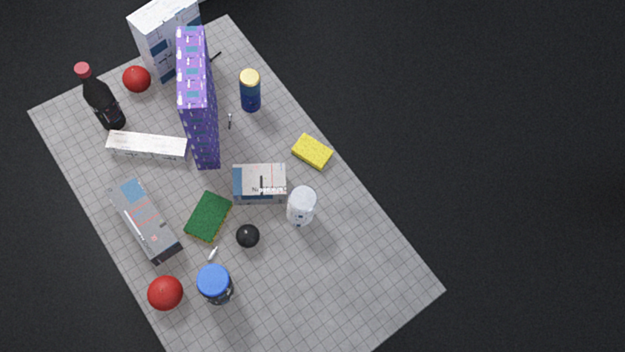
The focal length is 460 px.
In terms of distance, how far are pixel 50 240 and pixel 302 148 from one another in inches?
47.06

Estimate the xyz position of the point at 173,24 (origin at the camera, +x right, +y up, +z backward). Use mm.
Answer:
(-329, 360, -1098)

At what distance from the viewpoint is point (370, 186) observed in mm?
1994

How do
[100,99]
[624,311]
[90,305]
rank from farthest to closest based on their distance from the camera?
1. [624,311]
2. [90,305]
3. [100,99]

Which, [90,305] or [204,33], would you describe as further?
[90,305]

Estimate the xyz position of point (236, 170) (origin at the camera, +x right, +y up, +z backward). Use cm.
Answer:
(-17.9, 1.3, -109.4)

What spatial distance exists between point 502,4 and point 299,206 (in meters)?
2.033

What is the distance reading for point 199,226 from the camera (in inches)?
42.58

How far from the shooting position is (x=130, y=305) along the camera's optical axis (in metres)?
1.719

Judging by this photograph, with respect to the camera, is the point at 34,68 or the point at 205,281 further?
the point at 34,68

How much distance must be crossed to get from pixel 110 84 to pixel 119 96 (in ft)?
0.152

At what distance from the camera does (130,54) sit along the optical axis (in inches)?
83.98

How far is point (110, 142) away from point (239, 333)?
549 millimetres

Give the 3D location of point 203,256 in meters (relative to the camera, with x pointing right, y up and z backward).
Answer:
(-0.254, -0.188, -1.081)

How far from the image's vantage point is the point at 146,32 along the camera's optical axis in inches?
41.45

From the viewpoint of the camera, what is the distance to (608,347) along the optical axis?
6.000 feet

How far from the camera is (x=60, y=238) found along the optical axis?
5.866ft

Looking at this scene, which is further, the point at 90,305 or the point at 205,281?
the point at 90,305

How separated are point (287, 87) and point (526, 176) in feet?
3.788

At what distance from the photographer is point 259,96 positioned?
1.184 m

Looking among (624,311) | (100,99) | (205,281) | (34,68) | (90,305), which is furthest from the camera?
(34,68)

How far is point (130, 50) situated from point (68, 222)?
2.742 ft

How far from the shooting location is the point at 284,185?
1.091 meters
